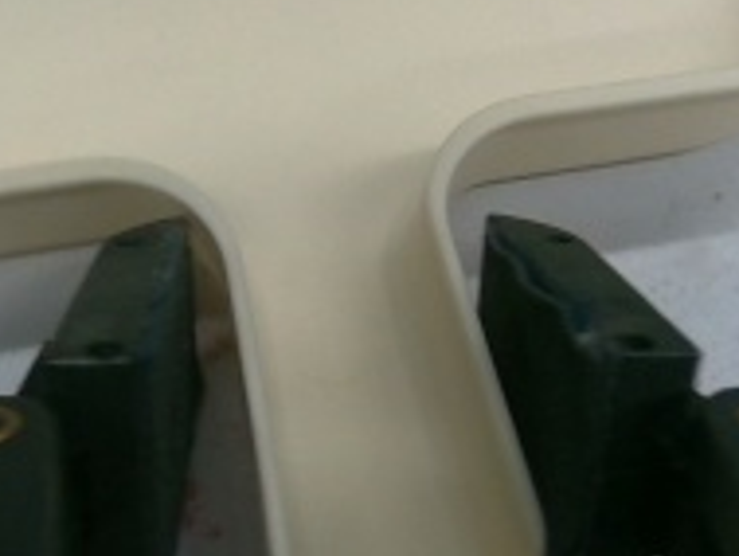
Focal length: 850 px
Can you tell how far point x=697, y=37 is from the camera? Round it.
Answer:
12 centimetres
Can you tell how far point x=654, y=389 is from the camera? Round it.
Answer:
7 centimetres
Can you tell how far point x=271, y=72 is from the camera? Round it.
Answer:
12 centimetres
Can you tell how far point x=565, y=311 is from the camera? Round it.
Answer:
8 centimetres
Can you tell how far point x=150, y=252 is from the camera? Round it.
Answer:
9 centimetres
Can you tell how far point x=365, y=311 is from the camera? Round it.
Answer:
10 centimetres
